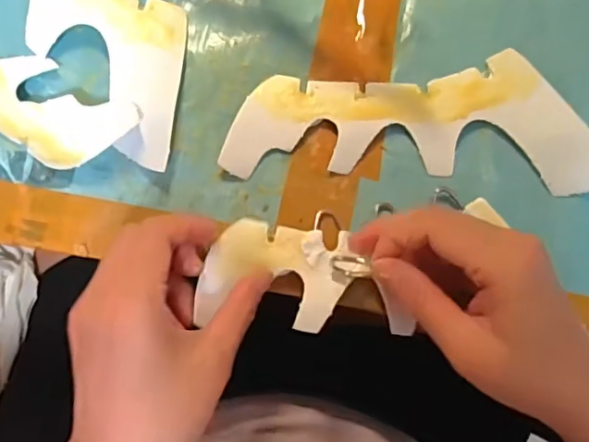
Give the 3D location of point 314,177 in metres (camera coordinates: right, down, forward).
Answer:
(0.012, -0.026, 0.322)

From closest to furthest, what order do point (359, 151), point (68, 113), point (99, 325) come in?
point (99, 325), point (68, 113), point (359, 151)

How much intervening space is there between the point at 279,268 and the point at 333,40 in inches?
5.38

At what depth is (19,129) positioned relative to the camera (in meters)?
0.295

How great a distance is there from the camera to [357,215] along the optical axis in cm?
32.5

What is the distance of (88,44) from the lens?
31.0cm

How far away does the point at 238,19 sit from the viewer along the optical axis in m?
0.315

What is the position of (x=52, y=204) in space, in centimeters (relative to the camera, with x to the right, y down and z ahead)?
(-13.5, -1.0, 30.8)

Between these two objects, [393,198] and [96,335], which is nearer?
[96,335]

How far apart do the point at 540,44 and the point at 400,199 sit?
13.2cm

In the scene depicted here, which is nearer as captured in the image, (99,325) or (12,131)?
(99,325)

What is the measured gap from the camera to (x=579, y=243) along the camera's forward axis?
1.122 feet

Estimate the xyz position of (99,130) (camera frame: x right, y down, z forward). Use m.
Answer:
(-0.105, -0.049, 0.295)

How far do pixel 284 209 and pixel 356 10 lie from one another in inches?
4.95

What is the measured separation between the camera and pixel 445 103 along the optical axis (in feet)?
1.068

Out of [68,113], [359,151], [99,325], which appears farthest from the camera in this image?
[359,151]

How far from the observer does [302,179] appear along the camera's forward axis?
1.051 feet

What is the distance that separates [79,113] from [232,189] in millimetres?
93

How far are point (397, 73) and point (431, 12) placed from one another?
0.148ft

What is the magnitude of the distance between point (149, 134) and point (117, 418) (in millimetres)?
141

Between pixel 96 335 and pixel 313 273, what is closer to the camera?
pixel 96 335

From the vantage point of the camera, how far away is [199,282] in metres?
0.306

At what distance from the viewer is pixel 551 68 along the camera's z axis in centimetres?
34.0
